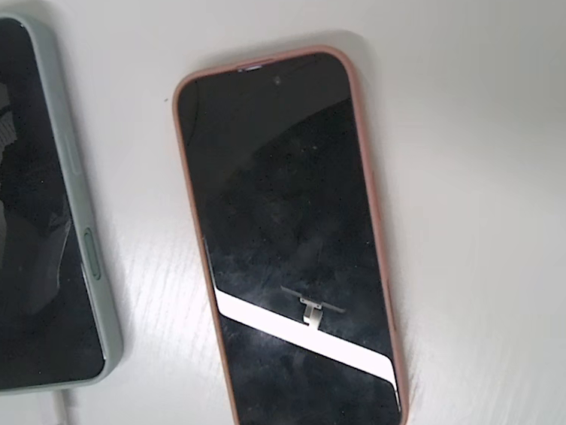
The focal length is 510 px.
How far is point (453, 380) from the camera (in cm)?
20.9
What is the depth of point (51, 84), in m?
0.209
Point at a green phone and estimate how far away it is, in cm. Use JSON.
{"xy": [3, 204], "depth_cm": 21.6}
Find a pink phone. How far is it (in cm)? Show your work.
Pixel: (289, 246)
Edge pixels: (204, 268), (383, 238)
Apparent size = sqrt((383 - 204)**2 + (268 - 238)**2) = 181 px
Actual size ~ 7.4 cm
Distance from the camera = focal length * actual size / apparent size = 510 * 7.4 / 181 = 20.9 cm
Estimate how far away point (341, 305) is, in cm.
20.1
